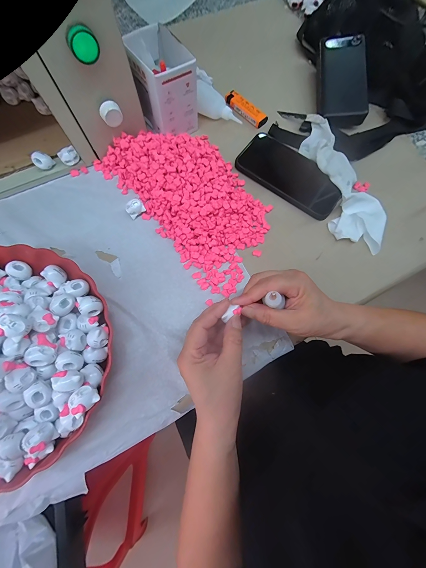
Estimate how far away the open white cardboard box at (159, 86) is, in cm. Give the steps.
Edges: (152, 24), (183, 133)
Real span across the view: about 16.5 cm
Span in the image = sqrt((183 - 152)^2 + (133 - 24)^2) = 113 px
Focal length: about 240 px
Distance from the camera = focal length * real span / span in the image = 240 * 16.5 / 113 = 35.0 cm
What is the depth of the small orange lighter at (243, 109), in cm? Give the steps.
Edges: (226, 94), (264, 124)
Real span across the view: about 8.1 cm
Span in the image = sqrt((264 - 226)^2 + (124 - 94)^2) = 48 px
Distance from the camera = focal length * real span / span in the image = 240 * 8.1 / 48 = 40.5 cm
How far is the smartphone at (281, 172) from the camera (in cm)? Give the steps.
Edges: (244, 147), (336, 205)
Real span across the view: about 16.5 cm
Span in the image = sqrt((336 - 244)^2 + (205 - 147)^2) = 109 px
Distance from the camera = focal length * real span / span in the image = 240 * 16.5 / 109 = 36.3 cm
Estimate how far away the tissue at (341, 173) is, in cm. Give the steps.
Edges: (305, 119), (382, 239)
Real span across the view: about 21.3 cm
Span in the image = sqrt((382 - 305)^2 + (239 - 119)^2) = 143 px
Distance from the camera = focal length * real span / span in the image = 240 * 21.3 / 143 = 35.7 cm
